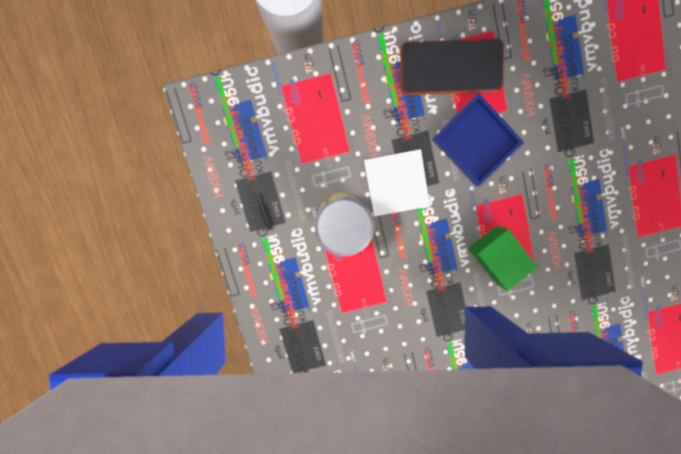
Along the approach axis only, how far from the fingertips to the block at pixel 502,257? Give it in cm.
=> The block at pixel 502,257: 32.9 centimetres.
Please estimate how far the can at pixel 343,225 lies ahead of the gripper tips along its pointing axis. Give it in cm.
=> About 23.4 centimetres along the axis.
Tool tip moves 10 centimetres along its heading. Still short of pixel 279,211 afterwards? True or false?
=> True.
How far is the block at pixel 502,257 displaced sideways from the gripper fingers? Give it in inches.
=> For the block at pixel 502,257: 8.7 inches right.
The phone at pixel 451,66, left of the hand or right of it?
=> I'm going with right.
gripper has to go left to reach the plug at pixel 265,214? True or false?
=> True.
